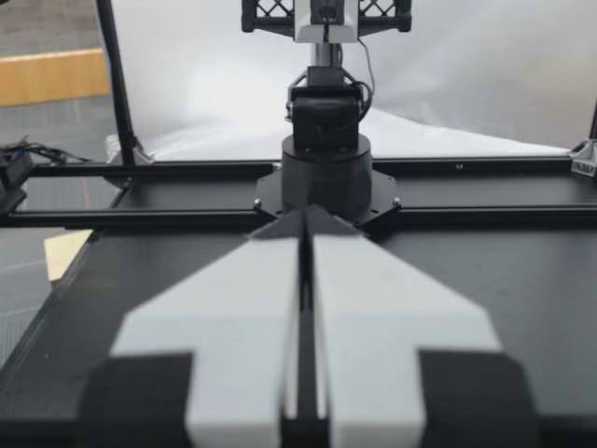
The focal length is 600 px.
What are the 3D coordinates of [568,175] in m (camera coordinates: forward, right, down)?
(0.832, 0.382, -0.080)

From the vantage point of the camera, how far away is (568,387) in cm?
46.5

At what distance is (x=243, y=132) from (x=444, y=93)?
35.7 centimetres

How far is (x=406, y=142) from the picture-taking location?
100.0cm

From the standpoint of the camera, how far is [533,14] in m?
0.96

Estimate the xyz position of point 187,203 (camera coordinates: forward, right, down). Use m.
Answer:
(0.801, -0.146, -0.039)

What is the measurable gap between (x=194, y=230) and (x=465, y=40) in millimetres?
581

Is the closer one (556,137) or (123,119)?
(123,119)

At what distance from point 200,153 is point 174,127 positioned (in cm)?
9.7

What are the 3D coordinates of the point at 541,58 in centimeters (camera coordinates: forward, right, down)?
(98.9, 41.0, -29.1)

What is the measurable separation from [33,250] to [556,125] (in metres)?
1.50

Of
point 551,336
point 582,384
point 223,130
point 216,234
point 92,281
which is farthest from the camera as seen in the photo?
point 223,130

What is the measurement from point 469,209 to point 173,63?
54.4 cm

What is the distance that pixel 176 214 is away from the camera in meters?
0.73

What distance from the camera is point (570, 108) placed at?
1019 millimetres

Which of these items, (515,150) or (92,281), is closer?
(92,281)

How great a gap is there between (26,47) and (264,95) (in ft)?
7.02

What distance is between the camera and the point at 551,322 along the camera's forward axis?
53.9 centimetres

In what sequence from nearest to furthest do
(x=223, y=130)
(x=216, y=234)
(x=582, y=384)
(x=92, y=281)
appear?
(x=582, y=384), (x=92, y=281), (x=216, y=234), (x=223, y=130)

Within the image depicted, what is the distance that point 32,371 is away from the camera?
508 mm

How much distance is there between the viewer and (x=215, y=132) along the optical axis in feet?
3.37

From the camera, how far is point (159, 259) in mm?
667

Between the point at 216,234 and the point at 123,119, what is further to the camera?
the point at 123,119
